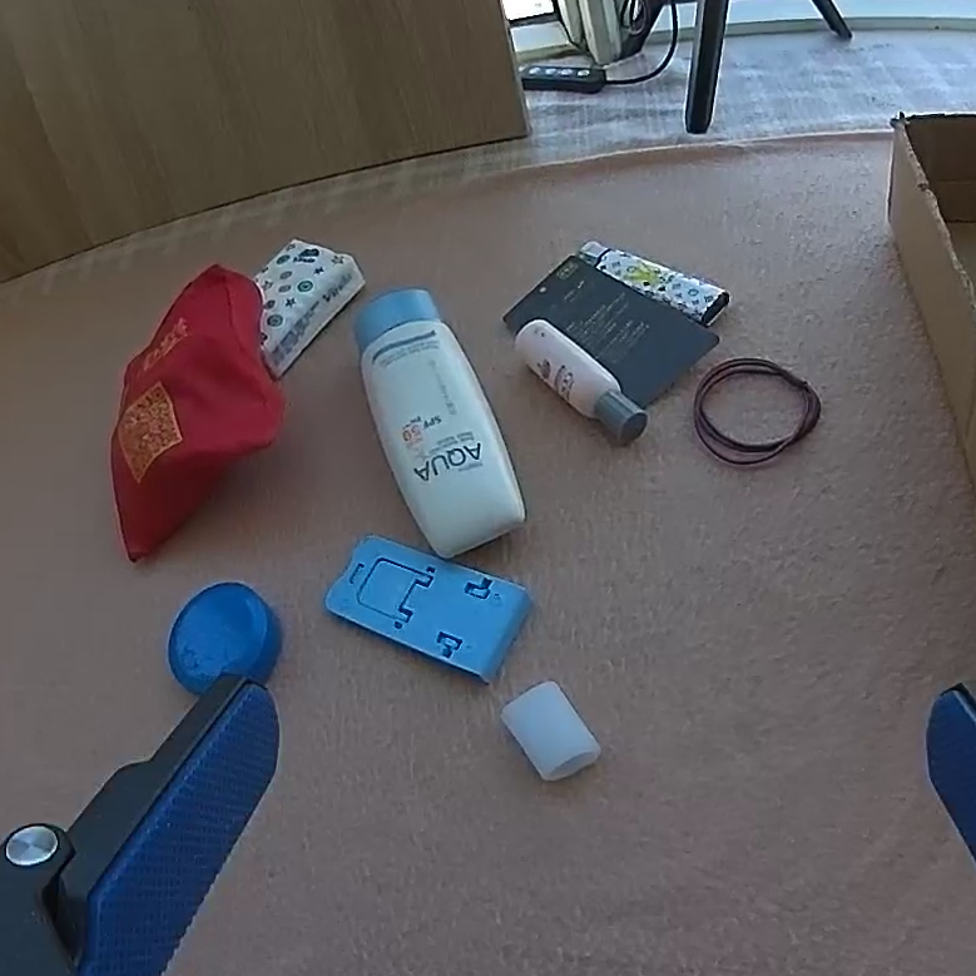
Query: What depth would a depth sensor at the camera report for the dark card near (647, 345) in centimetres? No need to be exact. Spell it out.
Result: thirty-four centimetres
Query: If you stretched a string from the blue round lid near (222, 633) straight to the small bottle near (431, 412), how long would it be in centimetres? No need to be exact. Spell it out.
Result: twelve centimetres
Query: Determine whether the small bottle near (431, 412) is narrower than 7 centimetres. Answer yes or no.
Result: yes
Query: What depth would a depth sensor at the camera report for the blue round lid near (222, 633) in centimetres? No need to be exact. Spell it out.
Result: twenty-seven centimetres
